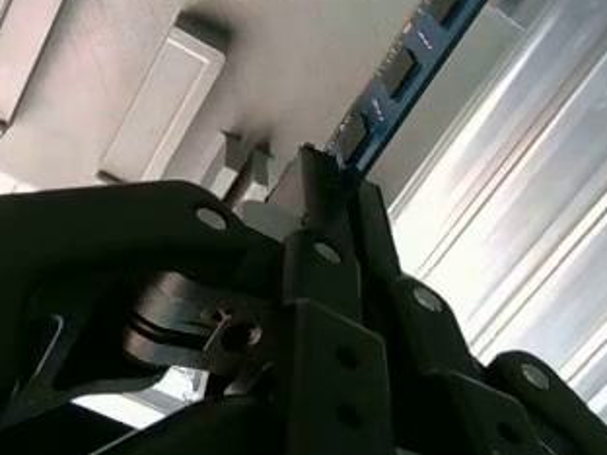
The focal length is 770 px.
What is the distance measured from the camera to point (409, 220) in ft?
0.882

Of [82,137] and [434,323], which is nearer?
[434,323]

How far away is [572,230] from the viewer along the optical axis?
274 mm

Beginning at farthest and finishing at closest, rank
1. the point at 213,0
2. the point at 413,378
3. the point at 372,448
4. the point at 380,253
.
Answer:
the point at 213,0, the point at 380,253, the point at 413,378, the point at 372,448

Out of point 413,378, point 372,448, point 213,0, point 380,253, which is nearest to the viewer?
point 372,448

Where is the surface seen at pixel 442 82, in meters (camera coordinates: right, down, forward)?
(0.042, -0.044, 0.240)

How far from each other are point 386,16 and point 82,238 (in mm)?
155

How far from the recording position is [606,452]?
0.366 ft

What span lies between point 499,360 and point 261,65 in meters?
0.138

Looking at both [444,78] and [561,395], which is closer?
[561,395]

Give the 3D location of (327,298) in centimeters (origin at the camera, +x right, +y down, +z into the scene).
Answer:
(0.3, 1.0, 11.1)

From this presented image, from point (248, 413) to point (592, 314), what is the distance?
234mm

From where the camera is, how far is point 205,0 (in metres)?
0.225

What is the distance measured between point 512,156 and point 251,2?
0.100 m

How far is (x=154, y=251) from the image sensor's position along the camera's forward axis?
4.12 inches

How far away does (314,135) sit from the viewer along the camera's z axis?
0.247 m

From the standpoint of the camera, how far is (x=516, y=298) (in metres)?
0.286

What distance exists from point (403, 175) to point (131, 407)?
14.6cm

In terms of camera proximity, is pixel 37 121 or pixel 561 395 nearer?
pixel 561 395

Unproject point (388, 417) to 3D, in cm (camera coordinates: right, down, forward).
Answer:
(1.0, 2.2, 8.9)

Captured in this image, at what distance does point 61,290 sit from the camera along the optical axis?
94 millimetres

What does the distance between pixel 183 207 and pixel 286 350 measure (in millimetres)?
34

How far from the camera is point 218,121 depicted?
0.796ft
